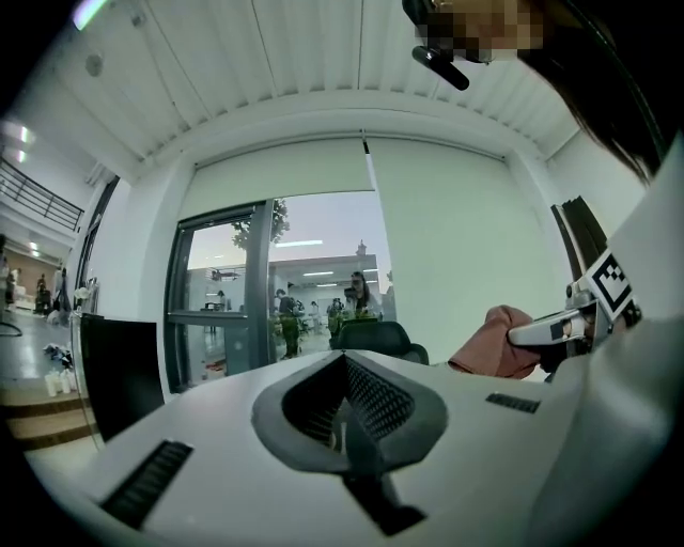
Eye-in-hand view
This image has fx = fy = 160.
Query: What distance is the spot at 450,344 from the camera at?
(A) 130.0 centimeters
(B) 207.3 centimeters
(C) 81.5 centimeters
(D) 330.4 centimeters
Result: (C)
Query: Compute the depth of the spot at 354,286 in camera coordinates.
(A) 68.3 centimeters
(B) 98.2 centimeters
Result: (B)
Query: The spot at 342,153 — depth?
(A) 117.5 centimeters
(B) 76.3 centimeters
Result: (A)
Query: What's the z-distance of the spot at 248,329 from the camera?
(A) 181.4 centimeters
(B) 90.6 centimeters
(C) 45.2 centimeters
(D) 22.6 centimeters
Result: (B)
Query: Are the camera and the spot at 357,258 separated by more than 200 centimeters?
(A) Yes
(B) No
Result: (B)
